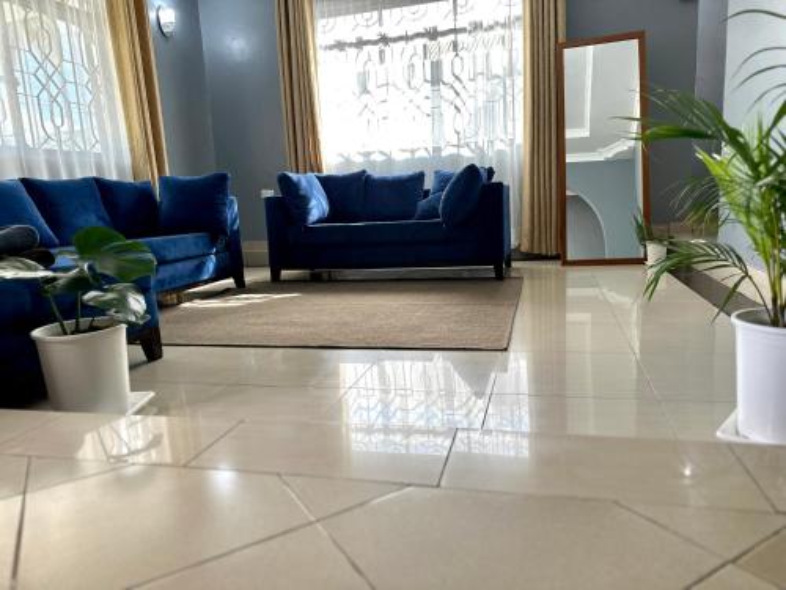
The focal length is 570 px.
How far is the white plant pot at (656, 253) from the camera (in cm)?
375.4
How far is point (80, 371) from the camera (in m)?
1.521
